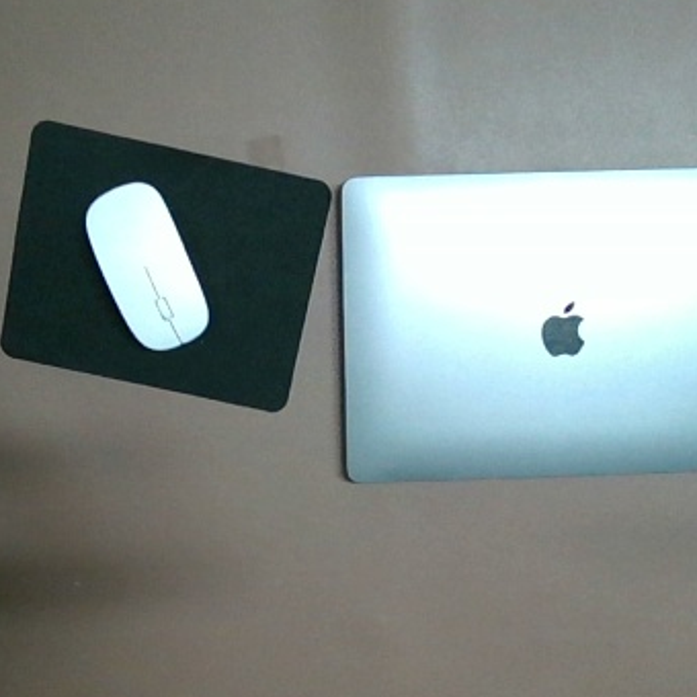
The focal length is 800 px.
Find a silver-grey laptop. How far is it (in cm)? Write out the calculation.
Location: (550, 324)
Edge pixels: (561, 174), (569, 475)
Size in pixels = √((569 − 561)² + (475 − 174)²) = 301 px
True size ≈ 20.8 cm
Distance = focal length × true size / size in pixels = 800 × 20.8 / 301 = 55.3 cm
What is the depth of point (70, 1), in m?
0.515
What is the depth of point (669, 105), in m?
0.529
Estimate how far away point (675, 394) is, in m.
0.560
